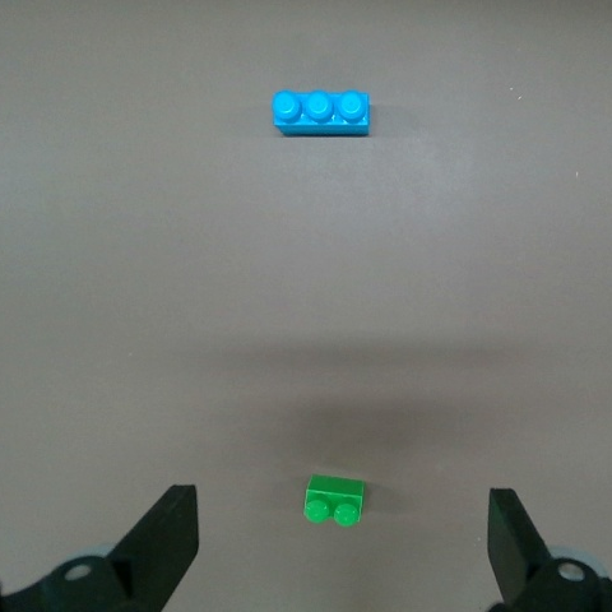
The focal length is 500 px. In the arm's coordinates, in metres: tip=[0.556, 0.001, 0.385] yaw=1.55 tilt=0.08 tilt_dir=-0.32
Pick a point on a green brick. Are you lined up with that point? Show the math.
Green brick: pixel (334, 497)
Where the gripper would land: (375, 310)
Error right in the image ~ -0.047 m
Error up in the image ~ -0.200 m
Image right, in the arm's axes = (cos(yaw), sin(yaw)) = (cos(1.55), sin(1.55)) = (0.021, 1.000)
Image up, in the arm's axes = (-sin(yaw), cos(yaw)) = (-1.000, 0.021)
Move = error right * image right + error up * image up = -0.047 * (0.021, 1.000) + (-0.200) * (-1.000, 0.021) = (0.199, -0.051) m
New position = tip + move = (0.556, 0.001) + (0.199, -0.051) = (0.755, -0.050) m
Length of the move = sqrt(0.199**2 + (-0.051)**2) = 0.205 m
Lined up (within 0.02 m)? 0.205 >= 0.02, so no
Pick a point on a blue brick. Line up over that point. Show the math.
Blue brick: pixel (316, 114)
Where the gripper would land: (375, 310)
Error right in the image ~ -0.051 m
Error up in the image ~ 0.200 m
Image right, in the arm's axes = (cos(yaw), sin(yaw)) = (cos(1.55), sin(1.55)) = (0.021, 1.000)
Image up, in the arm's axes = (-sin(yaw), cos(yaw)) = (-1.000, 0.021)
Move = error right * image right + error up * image up = -0.051 * (0.021, 1.000) + 0.200 * (-1.000, 0.021) = (-0.201, -0.047) m
New position = tip + move = (0.556, 0.001) + (-0.201, -0.047) = (0.355, -0.046) m
Length of the move = sqrt((-0.201)**2 + (-0.047)**2) = 0.206 m
Lined up to begin with (within 0.02 m)? 0.206 >= 0.02, so no
